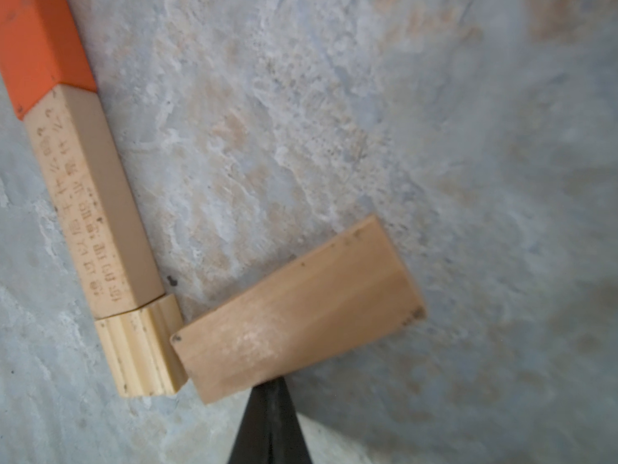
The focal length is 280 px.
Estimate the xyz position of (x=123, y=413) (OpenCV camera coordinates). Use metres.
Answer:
(-0.088, 0.080, 0.122)

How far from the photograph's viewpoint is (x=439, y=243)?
0.253 ft

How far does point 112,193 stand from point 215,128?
0.043 m

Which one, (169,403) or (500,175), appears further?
(169,403)

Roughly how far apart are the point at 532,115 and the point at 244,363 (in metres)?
0.093

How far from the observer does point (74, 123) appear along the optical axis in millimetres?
84

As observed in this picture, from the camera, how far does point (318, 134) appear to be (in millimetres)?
80

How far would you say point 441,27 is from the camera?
6.9 centimetres

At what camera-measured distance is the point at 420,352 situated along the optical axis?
0.273 feet

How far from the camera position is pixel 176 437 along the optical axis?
0.378ft

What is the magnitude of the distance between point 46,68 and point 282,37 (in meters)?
0.079

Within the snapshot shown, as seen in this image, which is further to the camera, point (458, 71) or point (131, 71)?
point (131, 71)

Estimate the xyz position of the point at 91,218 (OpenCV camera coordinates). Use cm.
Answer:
(-7.6, -0.4, 8.8)

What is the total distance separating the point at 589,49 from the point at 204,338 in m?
0.113

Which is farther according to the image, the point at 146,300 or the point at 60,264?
the point at 60,264

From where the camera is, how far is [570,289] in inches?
2.86

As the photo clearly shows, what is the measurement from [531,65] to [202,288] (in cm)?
10.6

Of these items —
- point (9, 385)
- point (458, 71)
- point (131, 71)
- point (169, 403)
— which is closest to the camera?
point (458, 71)

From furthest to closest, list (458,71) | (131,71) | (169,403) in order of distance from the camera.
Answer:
(169,403)
(131,71)
(458,71)

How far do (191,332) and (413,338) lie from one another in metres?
0.067

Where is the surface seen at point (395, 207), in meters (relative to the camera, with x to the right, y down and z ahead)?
(0.022, -0.006, 0.078)

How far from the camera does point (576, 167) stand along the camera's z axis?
0.068 meters

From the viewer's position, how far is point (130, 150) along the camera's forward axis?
96 millimetres
